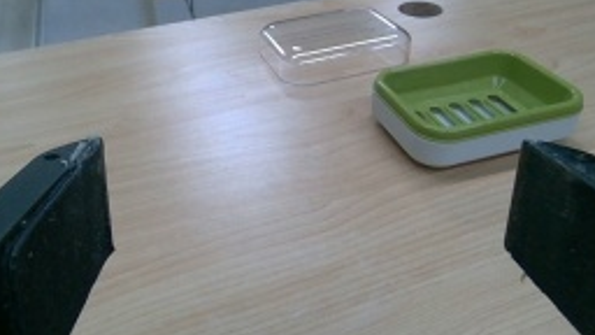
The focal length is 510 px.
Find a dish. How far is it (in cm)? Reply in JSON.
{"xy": [477, 105], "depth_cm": 39.2}
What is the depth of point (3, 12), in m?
2.535
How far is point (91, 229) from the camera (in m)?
0.092
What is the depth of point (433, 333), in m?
0.249
